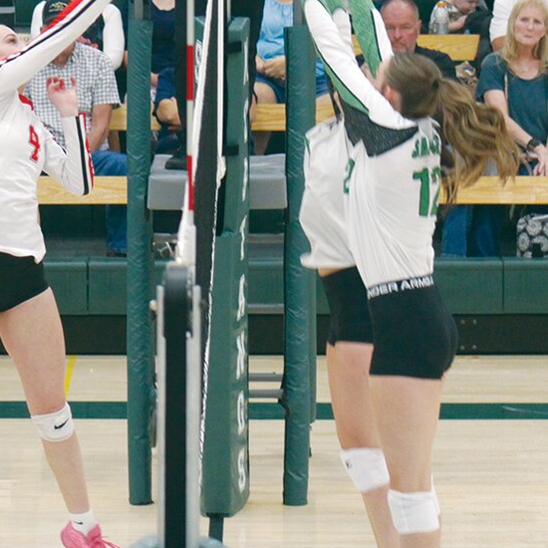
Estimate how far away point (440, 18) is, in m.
18.018
